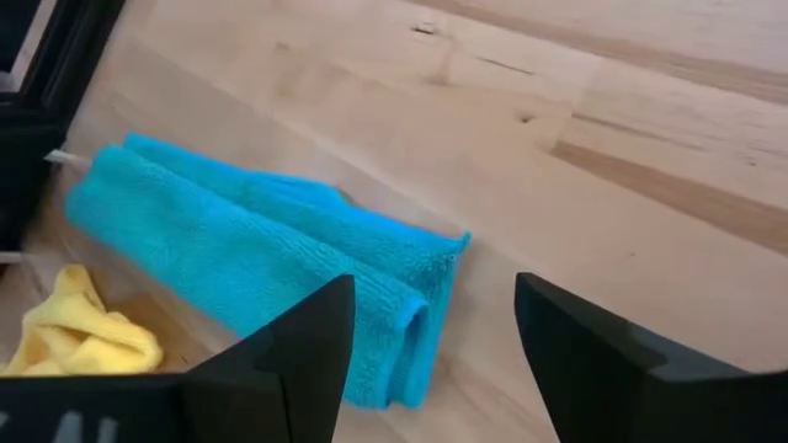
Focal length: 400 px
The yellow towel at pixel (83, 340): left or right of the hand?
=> Left
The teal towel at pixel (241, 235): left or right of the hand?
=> Left
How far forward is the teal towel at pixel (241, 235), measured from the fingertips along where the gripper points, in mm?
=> About 93 mm
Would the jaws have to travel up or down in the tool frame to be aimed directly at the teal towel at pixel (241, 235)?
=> Down
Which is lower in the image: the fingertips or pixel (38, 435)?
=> Pixel (38, 435)
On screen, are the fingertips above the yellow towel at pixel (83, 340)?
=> Yes
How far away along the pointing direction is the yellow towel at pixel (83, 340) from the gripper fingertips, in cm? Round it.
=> About 11 cm
